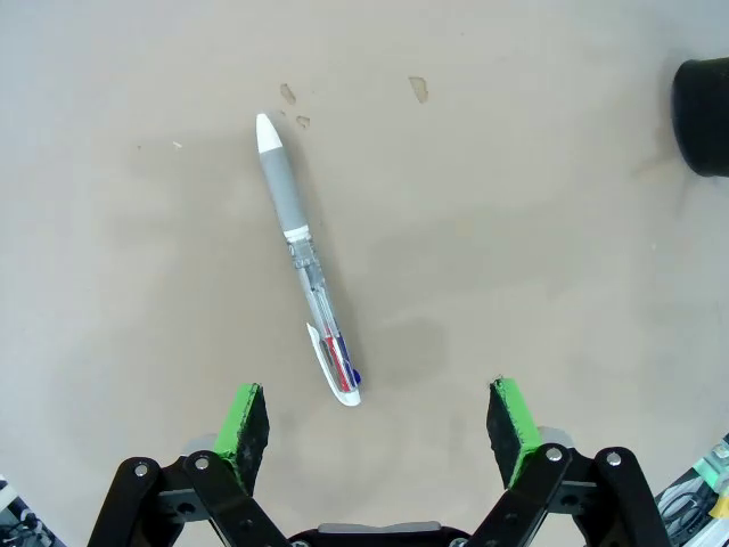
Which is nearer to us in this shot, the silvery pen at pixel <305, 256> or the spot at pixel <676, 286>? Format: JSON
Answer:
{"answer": "silvery pen at pixel <305, 256>"}
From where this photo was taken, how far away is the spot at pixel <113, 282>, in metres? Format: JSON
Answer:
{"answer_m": 0.175}
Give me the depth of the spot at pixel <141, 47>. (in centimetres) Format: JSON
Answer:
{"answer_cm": 14.8}
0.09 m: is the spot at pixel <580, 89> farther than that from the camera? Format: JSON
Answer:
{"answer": true}
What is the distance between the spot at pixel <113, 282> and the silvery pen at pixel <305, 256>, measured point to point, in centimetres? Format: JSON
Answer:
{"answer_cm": 9.7}
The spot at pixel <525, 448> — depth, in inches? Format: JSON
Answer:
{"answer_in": 3.9}
